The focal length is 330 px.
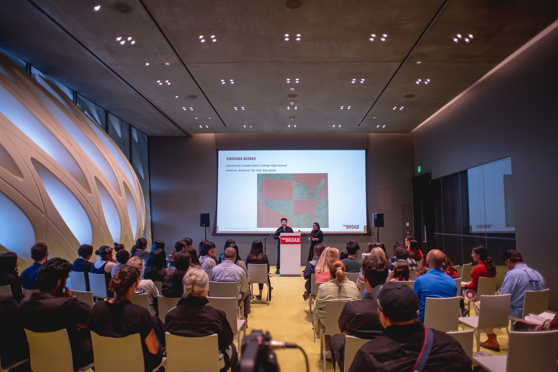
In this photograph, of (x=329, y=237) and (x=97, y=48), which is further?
(x=329, y=237)

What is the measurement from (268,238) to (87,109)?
20.4 feet

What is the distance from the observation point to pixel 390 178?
11.1 meters

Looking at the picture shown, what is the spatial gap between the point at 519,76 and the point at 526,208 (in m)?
2.45

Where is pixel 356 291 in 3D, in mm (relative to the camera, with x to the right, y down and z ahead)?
(768, 1046, 3202)

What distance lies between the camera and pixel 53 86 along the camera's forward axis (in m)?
6.88

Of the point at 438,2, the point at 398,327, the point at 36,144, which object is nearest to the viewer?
the point at 398,327

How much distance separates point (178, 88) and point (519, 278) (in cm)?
701

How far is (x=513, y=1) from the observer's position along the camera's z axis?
441cm

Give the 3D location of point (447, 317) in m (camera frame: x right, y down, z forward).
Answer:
(1.61, 1.26, 3.10)

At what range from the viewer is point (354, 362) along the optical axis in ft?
4.66

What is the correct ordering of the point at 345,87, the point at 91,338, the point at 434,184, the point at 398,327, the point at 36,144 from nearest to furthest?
the point at 398,327
the point at 91,338
the point at 36,144
the point at 345,87
the point at 434,184

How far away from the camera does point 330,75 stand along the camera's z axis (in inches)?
264

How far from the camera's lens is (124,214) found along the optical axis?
765cm

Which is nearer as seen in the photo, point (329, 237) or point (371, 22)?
point (371, 22)

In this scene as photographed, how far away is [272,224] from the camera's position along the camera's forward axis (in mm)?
10594

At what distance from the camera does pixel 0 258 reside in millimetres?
3466

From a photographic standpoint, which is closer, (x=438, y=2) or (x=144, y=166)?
(x=438, y=2)

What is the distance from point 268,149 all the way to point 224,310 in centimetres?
817

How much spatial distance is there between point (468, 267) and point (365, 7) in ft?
15.5

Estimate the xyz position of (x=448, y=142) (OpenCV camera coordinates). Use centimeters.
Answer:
(461, -118, 889)

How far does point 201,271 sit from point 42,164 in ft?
15.6

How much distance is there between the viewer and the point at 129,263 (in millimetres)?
3587
